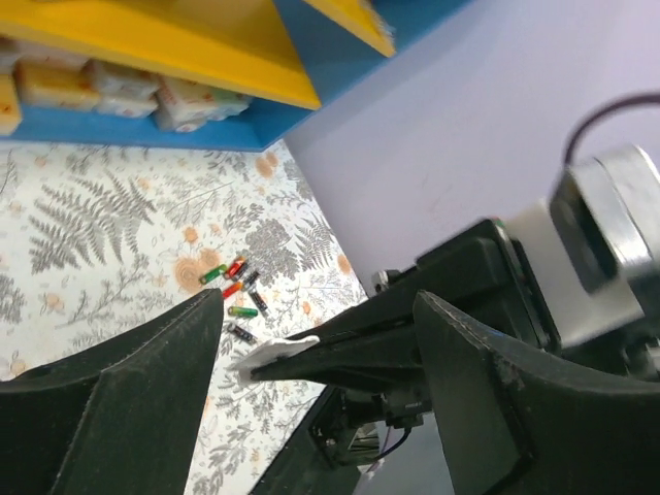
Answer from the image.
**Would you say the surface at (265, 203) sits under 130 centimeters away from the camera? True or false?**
true

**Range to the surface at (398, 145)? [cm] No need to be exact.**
75 centimeters from the camera.

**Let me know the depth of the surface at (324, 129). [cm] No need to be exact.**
Close to 80 centimeters.

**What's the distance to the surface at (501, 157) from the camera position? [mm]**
About 683 millimeters.

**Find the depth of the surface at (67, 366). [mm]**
Somewhere near 78 millimeters.

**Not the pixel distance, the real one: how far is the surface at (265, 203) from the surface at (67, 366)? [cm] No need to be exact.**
Roughly 59 centimeters in a straight line.

